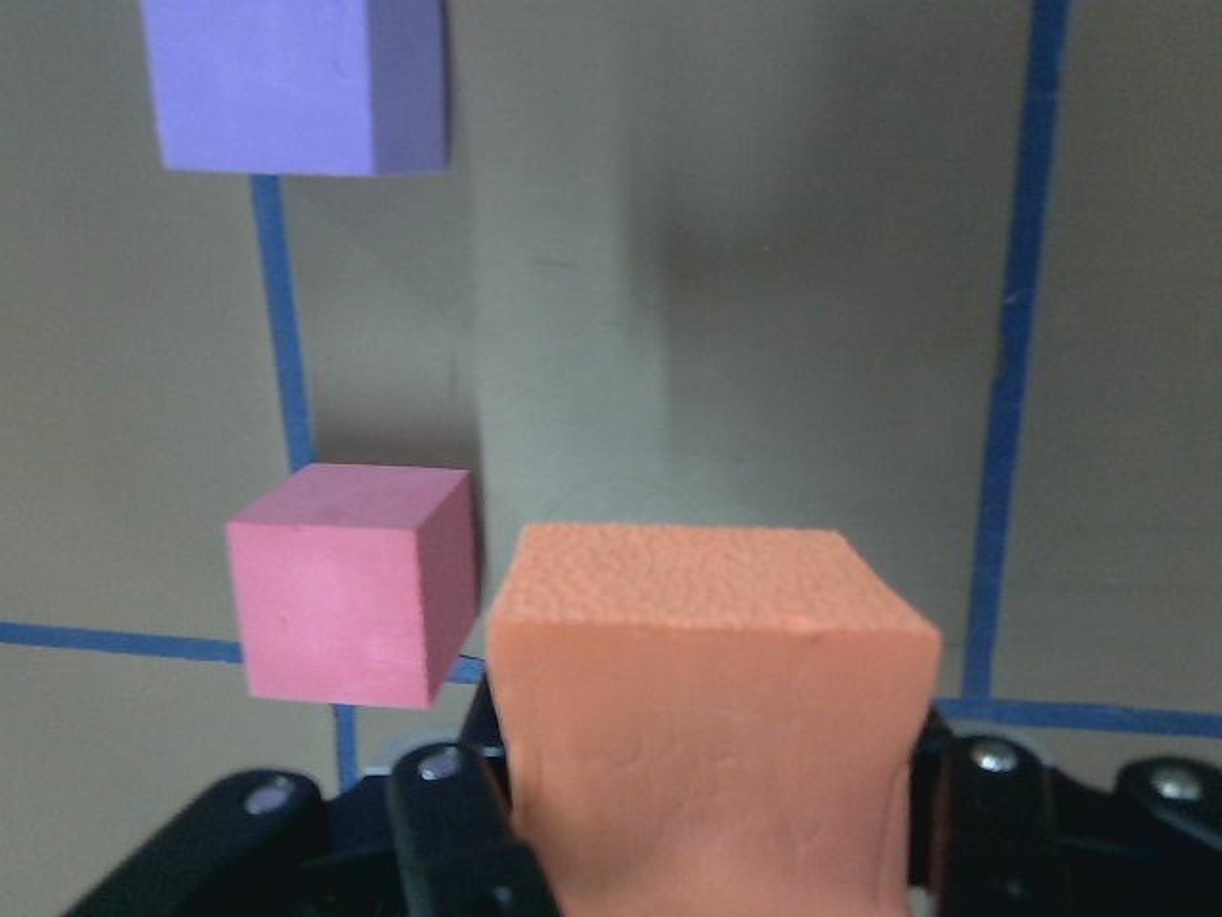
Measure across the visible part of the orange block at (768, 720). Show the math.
Physical size ≈ 5.5 cm
Opposite edges: (501, 720), (923, 720)
Apparent size = 923 - 501 = 422 px
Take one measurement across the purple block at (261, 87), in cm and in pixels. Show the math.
Physical size ≈ 7.9 cm
Opposite edges: (153, 87), (443, 87)
Apparent size = 443 - 153 = 290 px
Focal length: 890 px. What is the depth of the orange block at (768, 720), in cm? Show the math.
Depth = focal length · physical size / apparent size = 890 · 5.5 / 422 = 11.6 cm
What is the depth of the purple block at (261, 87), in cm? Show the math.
Depth = focal length · physical size / apparent size = 890 · 7.9 / 290 = 24.2 cm
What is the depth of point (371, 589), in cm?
26.8
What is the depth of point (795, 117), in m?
0.27
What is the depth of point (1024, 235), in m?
0.27
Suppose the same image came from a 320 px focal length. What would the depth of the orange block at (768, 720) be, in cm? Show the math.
Depth = focal length · physical size / apparent size = 320 · 5.5 / 422 = 4.2 cm
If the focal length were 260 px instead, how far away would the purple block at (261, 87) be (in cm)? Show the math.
Depth = focal length · physical size / apparent size = 260 · 7.9 / 290 = 7.1 cm
